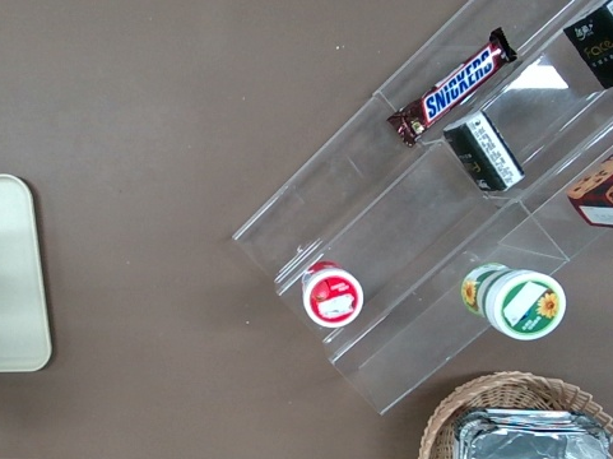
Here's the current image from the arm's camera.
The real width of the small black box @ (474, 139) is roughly 4 centimetres.
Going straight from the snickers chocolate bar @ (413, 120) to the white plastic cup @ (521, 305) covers 22 centimetres.
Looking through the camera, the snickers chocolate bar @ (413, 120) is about 49 centimetres away.
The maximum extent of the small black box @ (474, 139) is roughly 7 centimetres.
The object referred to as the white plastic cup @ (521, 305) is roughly 8 centimetres long.
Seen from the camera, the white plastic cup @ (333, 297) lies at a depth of 42 centimetres.
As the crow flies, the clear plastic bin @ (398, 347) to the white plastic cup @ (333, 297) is 23 centimetres.
